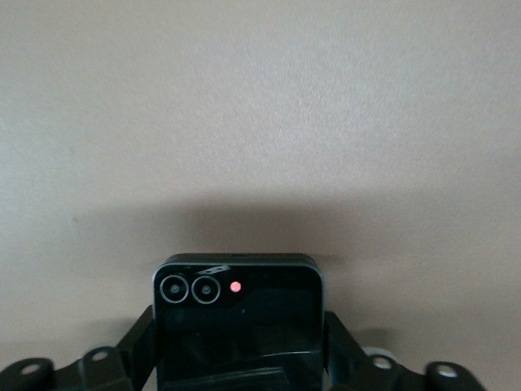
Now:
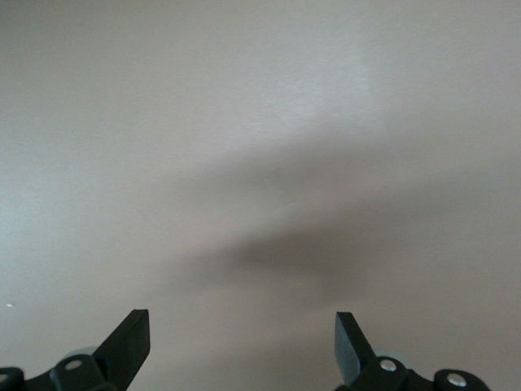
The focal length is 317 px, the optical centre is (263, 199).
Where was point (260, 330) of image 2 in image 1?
[465, 177]
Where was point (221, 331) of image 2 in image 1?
[384, 168]
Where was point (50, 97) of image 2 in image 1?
out of view
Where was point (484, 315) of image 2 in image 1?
out of view
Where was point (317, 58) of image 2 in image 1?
out of view
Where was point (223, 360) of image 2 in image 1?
[369, 237]
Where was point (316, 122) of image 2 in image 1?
out of view
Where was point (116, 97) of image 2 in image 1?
out of view
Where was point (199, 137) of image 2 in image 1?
out of view
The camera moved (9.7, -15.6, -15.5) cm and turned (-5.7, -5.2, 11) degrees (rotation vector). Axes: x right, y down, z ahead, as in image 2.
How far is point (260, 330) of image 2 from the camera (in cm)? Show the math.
In image 1: (465, 177)
Lens distortion: small
With the camera's turn undone = (465, 177) rotated by (5.7, 5.2, -11) degrees = (500, 98)
Parallax in x = 500 - 260 = 240 px
Pixels from centre = 500 - 263 = 237 px
Depth = (focal length · move right - pixels from centre · move ahead) / parallax = (317 · 9.7 - 237 · (-15.5)) / 240 = (3074.9 - (-3673.5)) / 240 = 6748.4 / 240 = 28.1 cm
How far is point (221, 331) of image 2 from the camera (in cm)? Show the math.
In image 1: (384, 168)
Lens distortion: small
With the camera's turn undone = (384, 168) rotated by (5.7, 5.2, -11) degrees = (409, 107)
Parallax in y = 107 - 331 = -224 px
Pixels from centre = 107 - 199 = -92 px
Depth = (focal length · move down - pixels from centre · move ahead) / parallax = (317 · (-15.6) - (-92) · (-15.5)) / (-224) = (-4945.2 - 1426) / (-224) = -6371.2 / (-224) = 28.4 cm
